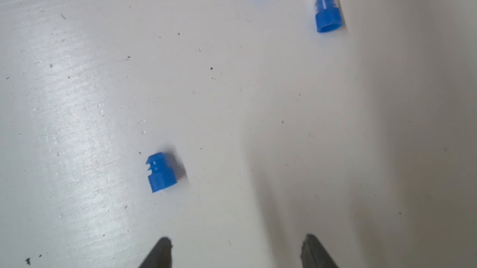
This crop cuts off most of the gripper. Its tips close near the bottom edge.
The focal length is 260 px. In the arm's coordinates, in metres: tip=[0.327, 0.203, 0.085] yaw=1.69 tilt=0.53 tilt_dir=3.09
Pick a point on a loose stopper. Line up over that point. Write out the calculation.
Loose stopper: at (163, 171)
Spot straight below the gripper: (220, 195)
Offset right in the picture ≈ -0.037 m
Offset up in the picture ≈ 0.017 m
Picture right, in the arm's axes = (cos(yaw), sin(yaw)) = (cos(1.69), sin(1.69)) = (-0.119, 0.993)
Picture up, in the arm's axes = (-sin(yaw), cos(yaw)) = (-0.993, -0.119)
Move = offset right × picture right + offset up × picture up = -0.037 × (-0.119, 0.993) + 0.017 × (-0.993, -0.119) = (-0.012, -0.039) m
New position = tip + move = (0.327, 0.203) + (-0.012, -0.039) = (0.315, 0.164) m
Length of the move = √((-0.012)² + (-0.039)²) = 0.041 m
Lined up already (within 0.02 m)? 0.041 ≥ 0.02, so no
